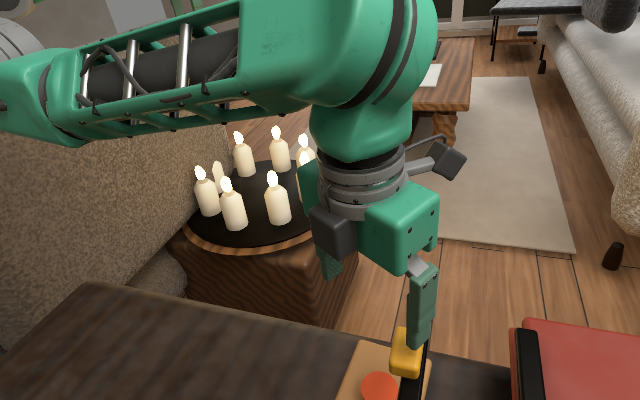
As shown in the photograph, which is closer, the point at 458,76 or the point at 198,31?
the point at 198,31

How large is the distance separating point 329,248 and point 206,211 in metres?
1.05

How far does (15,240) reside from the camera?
767 millimetres

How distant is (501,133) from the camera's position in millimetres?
2612

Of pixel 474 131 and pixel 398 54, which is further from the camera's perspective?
pixel 474 131

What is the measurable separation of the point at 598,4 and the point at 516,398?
2.51m

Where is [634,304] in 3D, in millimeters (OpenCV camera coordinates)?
(1148, 382, 1432)

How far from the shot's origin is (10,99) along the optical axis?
12.92 inches

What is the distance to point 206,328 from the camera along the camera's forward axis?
0.60 metres

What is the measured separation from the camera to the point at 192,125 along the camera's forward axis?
312 millimetres

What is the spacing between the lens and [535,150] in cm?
237.9

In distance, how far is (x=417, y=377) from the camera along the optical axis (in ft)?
1.17

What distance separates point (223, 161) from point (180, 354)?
0.94 m

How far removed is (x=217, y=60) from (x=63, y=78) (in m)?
0.15

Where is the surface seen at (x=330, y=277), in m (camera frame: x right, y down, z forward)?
(0.011, 0.083, 0.418)

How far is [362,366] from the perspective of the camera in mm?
504

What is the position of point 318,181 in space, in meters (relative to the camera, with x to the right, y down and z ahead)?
(-0.001, -0.014, 0.303)

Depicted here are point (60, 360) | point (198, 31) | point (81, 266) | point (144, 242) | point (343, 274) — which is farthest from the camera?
point (343, 274)

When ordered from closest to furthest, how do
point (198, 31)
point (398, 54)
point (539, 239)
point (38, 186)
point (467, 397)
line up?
1. point (398, 54)
2. point (198, 31)
3. point (467, 397)
4. point (38, 186)
5. point (539, 239)

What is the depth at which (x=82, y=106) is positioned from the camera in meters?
0.31

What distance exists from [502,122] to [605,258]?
142.4cm

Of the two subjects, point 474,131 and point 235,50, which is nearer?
point 235,50

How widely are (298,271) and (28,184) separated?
678 millimetres
